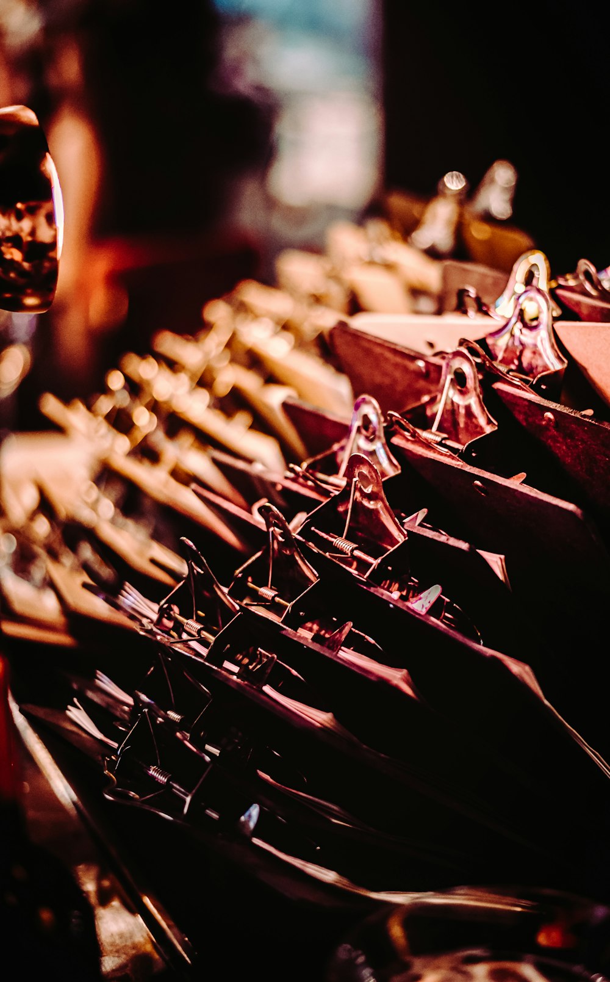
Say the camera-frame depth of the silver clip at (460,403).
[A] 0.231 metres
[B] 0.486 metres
B

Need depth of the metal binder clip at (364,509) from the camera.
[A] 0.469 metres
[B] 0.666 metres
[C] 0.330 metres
A

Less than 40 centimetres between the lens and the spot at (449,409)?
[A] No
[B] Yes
A

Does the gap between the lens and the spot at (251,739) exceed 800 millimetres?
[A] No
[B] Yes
A

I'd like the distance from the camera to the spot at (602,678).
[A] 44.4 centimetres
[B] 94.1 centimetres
A

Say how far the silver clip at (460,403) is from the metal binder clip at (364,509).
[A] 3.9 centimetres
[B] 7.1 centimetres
B

